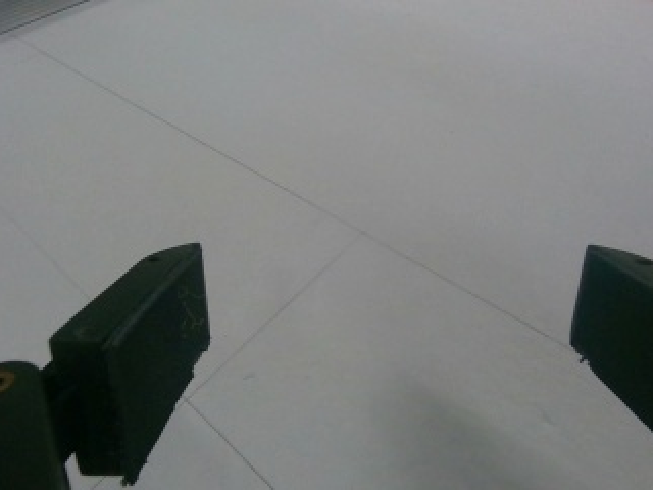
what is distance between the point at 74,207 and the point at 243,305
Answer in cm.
10.9 cm
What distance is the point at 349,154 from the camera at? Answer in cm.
22.5 cm
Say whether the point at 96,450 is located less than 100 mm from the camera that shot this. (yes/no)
yes
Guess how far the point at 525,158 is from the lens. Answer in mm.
210 mm
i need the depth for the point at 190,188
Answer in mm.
219 mm
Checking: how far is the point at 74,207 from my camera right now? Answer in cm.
21.8 cm
